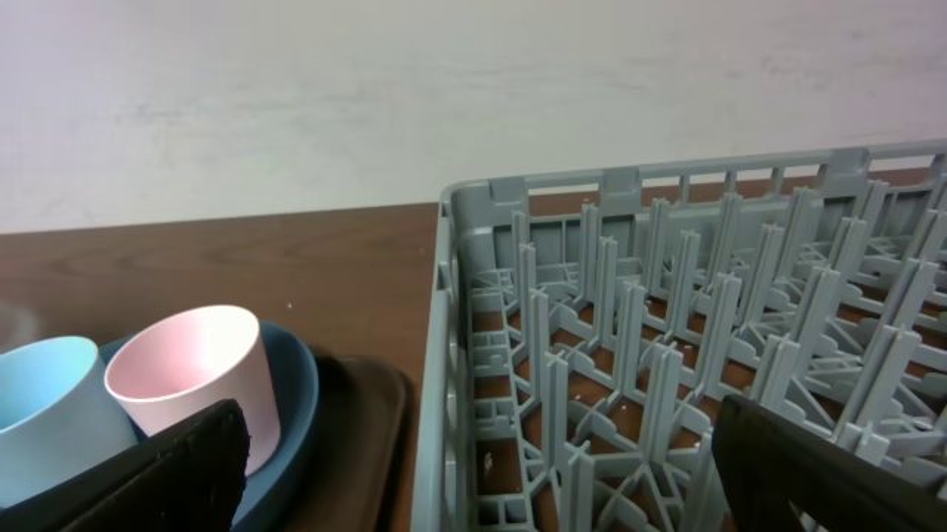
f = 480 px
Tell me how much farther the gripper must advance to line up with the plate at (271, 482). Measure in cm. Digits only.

9.2

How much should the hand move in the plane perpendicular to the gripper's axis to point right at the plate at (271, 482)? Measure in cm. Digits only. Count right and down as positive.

[-9.5, 11.9]

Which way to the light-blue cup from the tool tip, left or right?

left

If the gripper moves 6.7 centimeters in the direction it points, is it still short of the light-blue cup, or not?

Yep.

